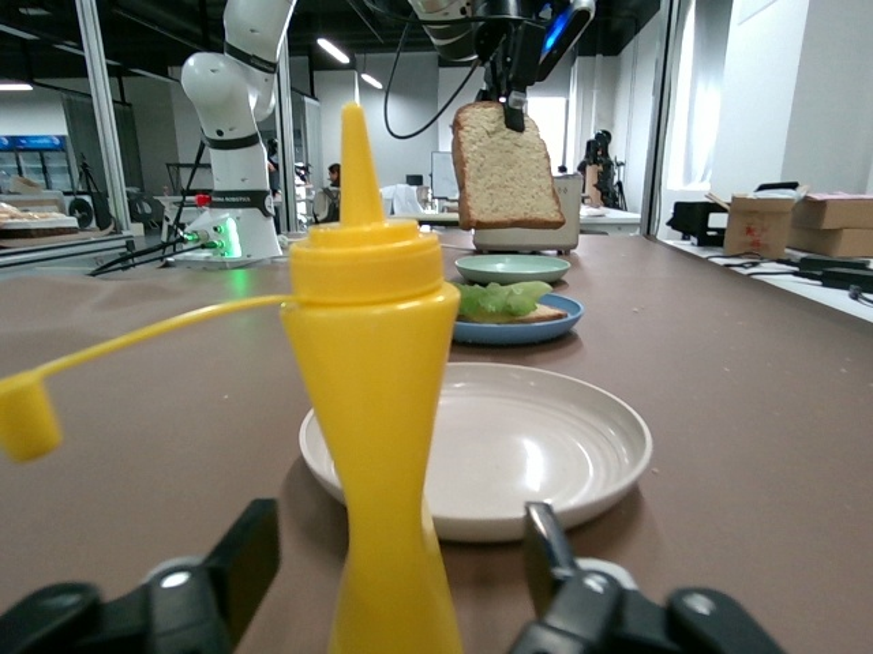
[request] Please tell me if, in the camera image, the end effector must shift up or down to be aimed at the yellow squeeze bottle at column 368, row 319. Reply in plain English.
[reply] Up, in its own frame.
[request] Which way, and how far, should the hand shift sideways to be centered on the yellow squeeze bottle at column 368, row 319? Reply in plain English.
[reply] 0.3 cm to the left to line up with the yellow squeeze bottle at column 368, row 319.
